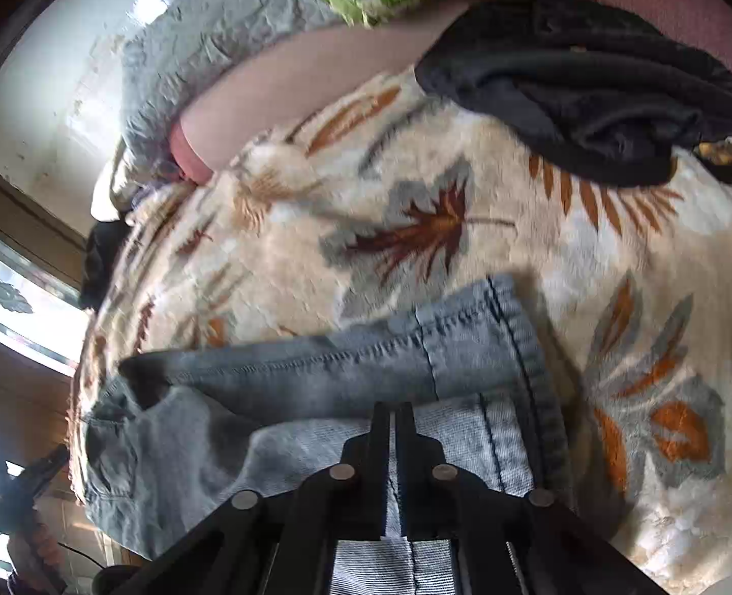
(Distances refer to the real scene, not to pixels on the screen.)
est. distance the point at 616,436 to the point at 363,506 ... 132 millimeters
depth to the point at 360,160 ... 324 millimeters
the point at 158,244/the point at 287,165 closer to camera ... the point at 287,165
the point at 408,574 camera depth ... 98 millimeters
